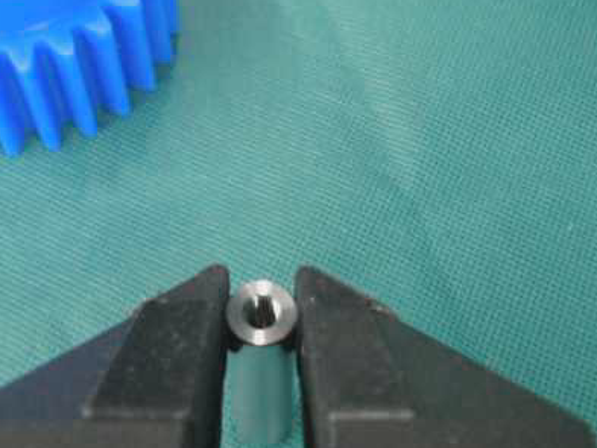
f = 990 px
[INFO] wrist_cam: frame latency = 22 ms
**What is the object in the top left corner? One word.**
Gear

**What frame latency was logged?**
The logged frame latency was 22 ms.

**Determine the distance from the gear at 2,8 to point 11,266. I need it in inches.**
2.2 in

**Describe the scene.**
A dark gripper reaches in from the bottom, with a small round silver-grey piece with a dark center between its fingers. Below it is a green, textured surface, and a blue gear is partly visible in the top left corner.

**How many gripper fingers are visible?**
Two fingers

